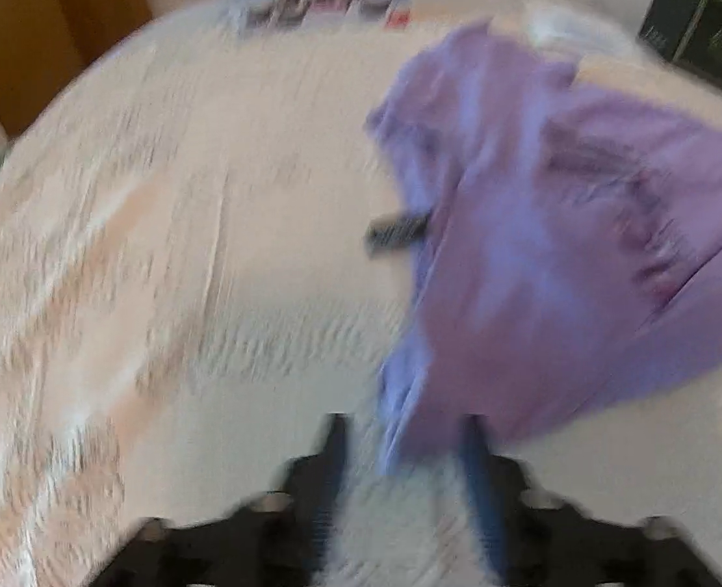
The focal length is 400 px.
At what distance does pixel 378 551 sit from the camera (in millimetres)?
158

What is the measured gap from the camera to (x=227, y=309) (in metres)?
0.222

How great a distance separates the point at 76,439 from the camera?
187mm

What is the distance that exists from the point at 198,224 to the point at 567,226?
9.47 inches

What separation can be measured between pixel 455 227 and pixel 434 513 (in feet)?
0.519

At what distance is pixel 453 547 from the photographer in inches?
6.16

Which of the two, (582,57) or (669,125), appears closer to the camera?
(669,125)

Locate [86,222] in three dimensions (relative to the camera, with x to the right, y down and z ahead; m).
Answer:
(-0.224, -0.061, 0.267)

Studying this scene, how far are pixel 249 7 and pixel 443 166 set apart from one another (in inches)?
12.15

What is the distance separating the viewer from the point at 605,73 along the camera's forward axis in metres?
0.349

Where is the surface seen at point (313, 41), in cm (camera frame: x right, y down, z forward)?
(-5.8, -27.3, 37.3)

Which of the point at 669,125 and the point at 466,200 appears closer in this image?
the point at 466,200

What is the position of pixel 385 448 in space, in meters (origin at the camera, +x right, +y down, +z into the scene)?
(0.011, 0.074, 0.182)

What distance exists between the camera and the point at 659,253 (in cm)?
22.7

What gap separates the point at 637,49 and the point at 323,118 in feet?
1.491

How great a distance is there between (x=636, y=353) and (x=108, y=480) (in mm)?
311

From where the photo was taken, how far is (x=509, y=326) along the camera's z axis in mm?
193

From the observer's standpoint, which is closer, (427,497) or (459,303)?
(427,497)

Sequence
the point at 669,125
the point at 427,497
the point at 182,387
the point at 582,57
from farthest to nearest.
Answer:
the point at 582,57 > the point at 669,125 > the point at 182,387 > the point at 427,497

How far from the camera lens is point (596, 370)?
0.610 feet

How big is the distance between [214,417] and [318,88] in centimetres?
27.9

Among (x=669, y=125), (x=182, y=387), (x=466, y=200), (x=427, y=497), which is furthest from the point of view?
(x=669, y=125)

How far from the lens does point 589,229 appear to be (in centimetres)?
23.0
